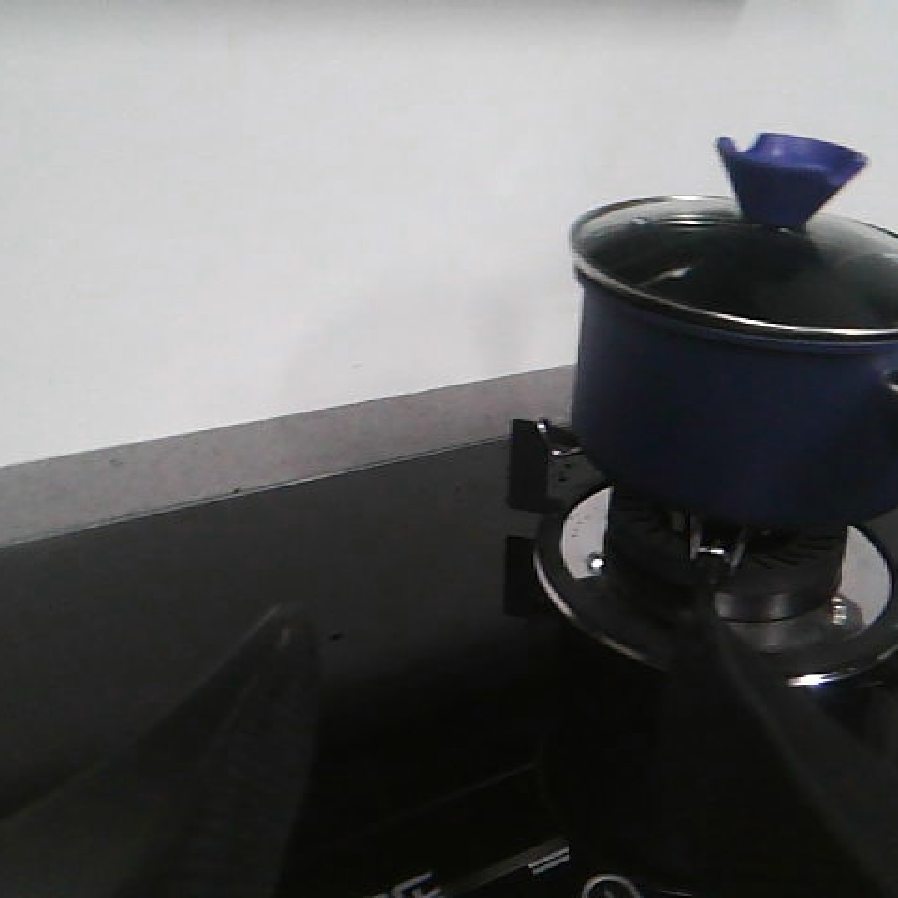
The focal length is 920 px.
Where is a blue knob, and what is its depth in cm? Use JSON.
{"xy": [782, 178], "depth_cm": 36.5}
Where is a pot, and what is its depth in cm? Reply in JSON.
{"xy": [773, 378], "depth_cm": 33.5}
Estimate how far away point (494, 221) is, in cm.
61.6
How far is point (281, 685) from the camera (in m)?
0.098
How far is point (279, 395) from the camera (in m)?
0.606
